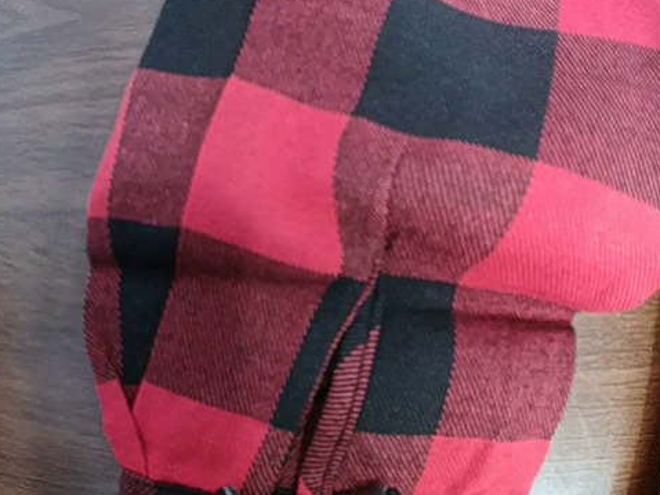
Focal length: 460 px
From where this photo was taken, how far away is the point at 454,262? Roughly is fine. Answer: About 89 millimetres.
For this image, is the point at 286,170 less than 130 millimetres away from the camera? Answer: yes
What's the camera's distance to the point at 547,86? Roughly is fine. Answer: Roughly 88 millimetres.
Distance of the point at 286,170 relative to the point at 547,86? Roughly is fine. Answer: They're about 58 millimetres apart.
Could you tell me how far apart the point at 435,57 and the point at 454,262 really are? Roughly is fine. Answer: Approximately 45 millimetres.
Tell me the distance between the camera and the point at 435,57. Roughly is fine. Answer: About 95 millimetres.
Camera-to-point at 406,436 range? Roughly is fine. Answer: 90 millimetres or so.
